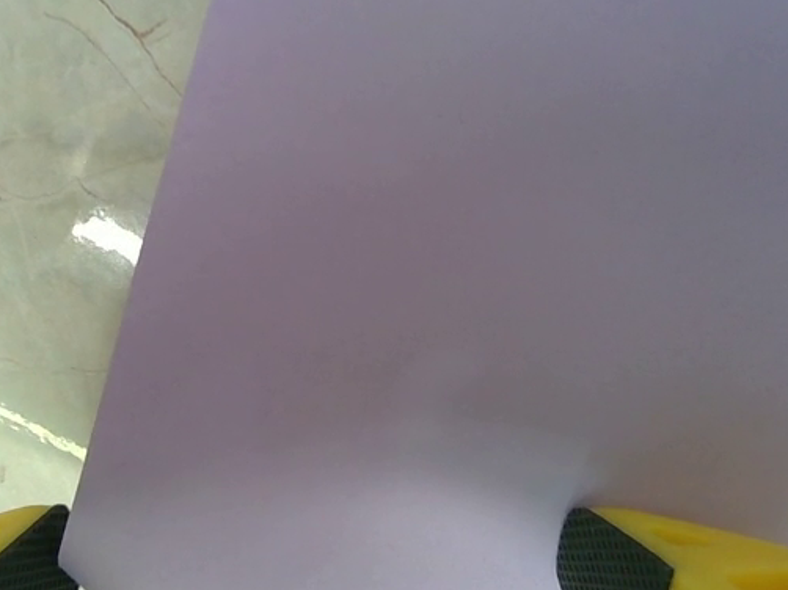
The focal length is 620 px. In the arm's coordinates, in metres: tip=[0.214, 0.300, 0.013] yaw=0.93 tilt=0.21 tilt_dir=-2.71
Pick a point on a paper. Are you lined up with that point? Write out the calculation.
Paper: pixel (481, 273)
Where the gripper would land: (325, 529)
Error right in the picture: about 0.021 m
Error up in the picture: about 0.041 m
Picture right, in the arm's axes = (cos(yaw), sin(yaw)) = (cos(0.93), sin(0.93)) = (0.598, 0.802)
Picture up, in the arm's axes = (-sin(yaw), cos(yaw)) = (-0.802, 0.598)
Move = error right * picture right + error up * picture up = 0.021 * (0.598, 0.802) + 0.041 * (-0.802, 0.598) = (-0.020, 0.041) m
Goal = tip + move = (0.214, 0.300) + (-0.020, 0.041) = (0.194, 0.341) m
Length of the move = sqrt((-0.020)^2 + 0.041^2) = 0.046 m
Lined up (within 0.02 m)? 0.046 >= 0.02, so no
